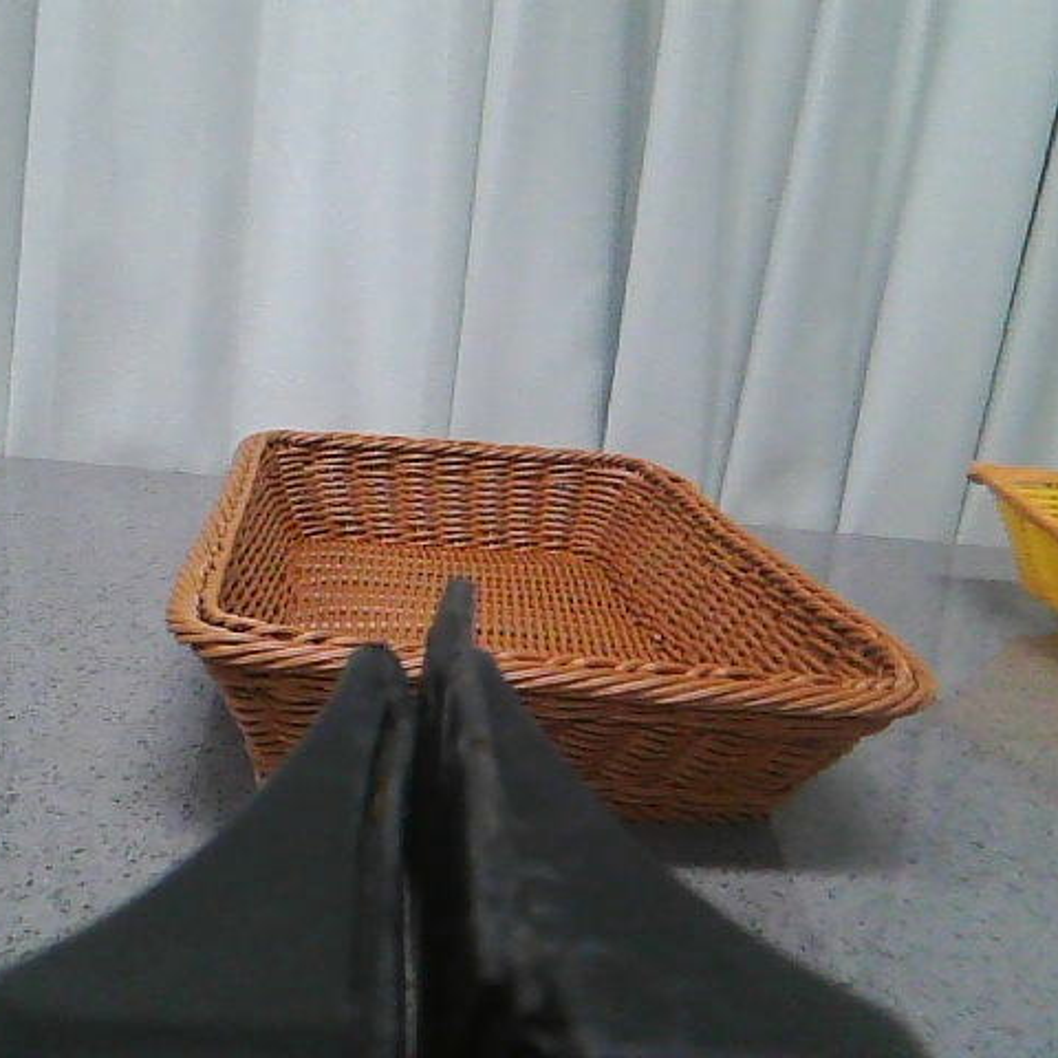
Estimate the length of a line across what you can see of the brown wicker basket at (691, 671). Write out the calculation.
True span: about 23.8 cm
Edge pixels: (177, 585), (926, 670)
Span in pixels = sqrt((926 - 177)^2 + (670 - 585)^2) = 754 px
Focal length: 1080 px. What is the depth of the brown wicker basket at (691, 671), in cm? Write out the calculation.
Distance = focal length * true span / span in pixels = 1080 * 23.8 / 754 = 34.1 cm
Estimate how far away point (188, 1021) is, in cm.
5.3
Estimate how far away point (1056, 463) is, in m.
0.83
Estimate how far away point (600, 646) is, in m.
0.49
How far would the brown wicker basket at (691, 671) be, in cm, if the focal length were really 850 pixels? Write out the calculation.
Distance = focal length * true span / span in pixels = 850 * 23.8 / 754 = 26.8 cm
